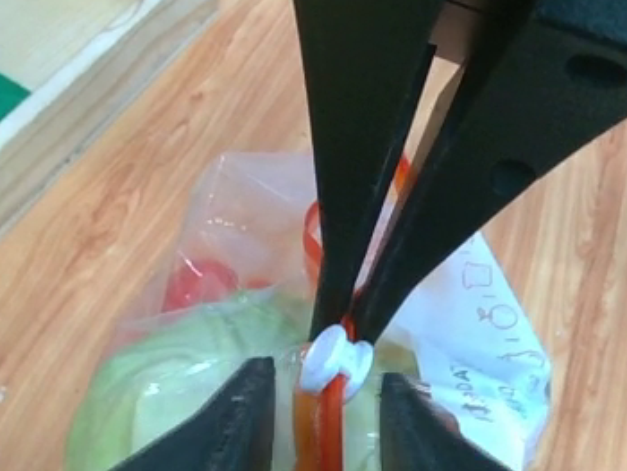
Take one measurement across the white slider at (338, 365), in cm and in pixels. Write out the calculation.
Physical span ≈ 1.4 cm
Edges: (309, 351), (365, 379)
Span in pixels = sqrt((365 - 309)^2 + (379 - 351)^2) = 63 px
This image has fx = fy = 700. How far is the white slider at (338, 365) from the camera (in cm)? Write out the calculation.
Depth = focal length * physical span / span in pixels = 700 * 1.4 / 63 = 15.6 cm
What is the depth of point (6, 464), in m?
0.350
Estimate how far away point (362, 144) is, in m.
0.120
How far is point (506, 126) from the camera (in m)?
0.105
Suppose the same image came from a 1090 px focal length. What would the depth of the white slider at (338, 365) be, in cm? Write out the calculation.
Depth = focal length * physical span / span in pixels = 1090 * 1.4 / 63 = 24.2 cm
